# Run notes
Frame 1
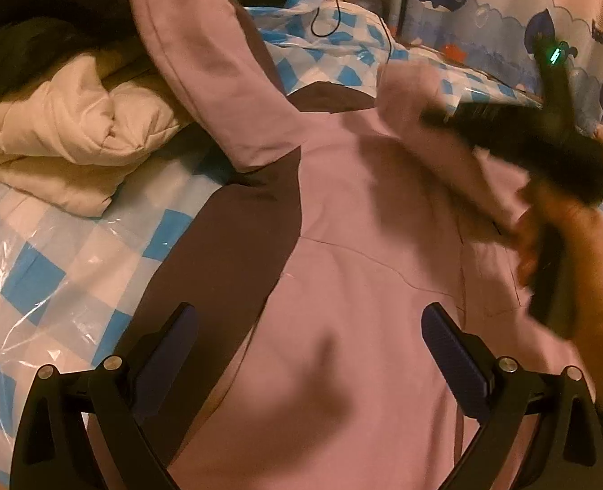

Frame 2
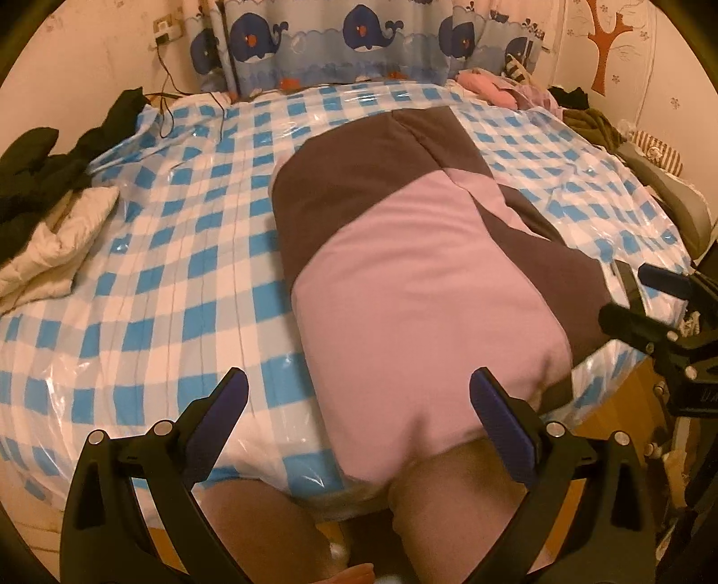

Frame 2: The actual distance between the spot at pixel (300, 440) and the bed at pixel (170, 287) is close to 0.293m.
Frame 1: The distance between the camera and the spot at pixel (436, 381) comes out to 0.176m.
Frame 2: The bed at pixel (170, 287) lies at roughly 0.350m from the camera.
